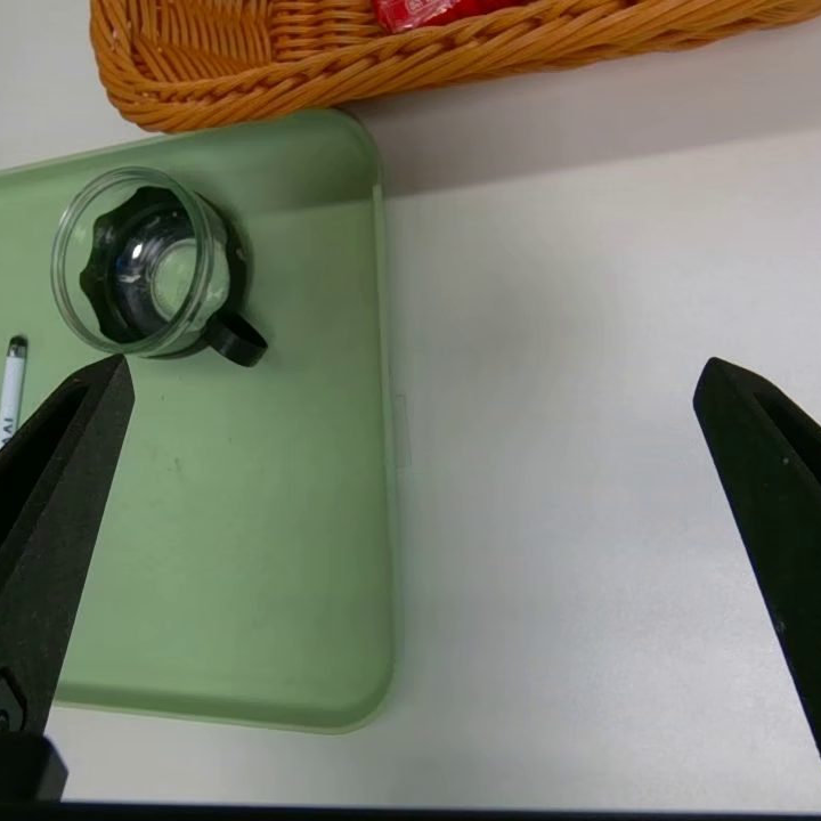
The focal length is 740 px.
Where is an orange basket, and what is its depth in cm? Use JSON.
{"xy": [292, 72], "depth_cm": 23.9}
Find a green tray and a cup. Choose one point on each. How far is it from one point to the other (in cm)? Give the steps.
Green tray: at (232, 631), depth: about 33.7 cm
Cup: at (151, 266), depth: about 35.0 cm
Gap across the image: about 17.4 cm
Depth gap = 35.0 - 33.7 = 1.3 cm
Distance = sqrt(gap across the image^2 + depth gap^2) = sqrt(17.4^2 + 1.3^2) = 17.4 cm
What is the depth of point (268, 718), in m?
0.330
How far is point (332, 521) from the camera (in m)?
0.323
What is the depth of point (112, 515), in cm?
36.1
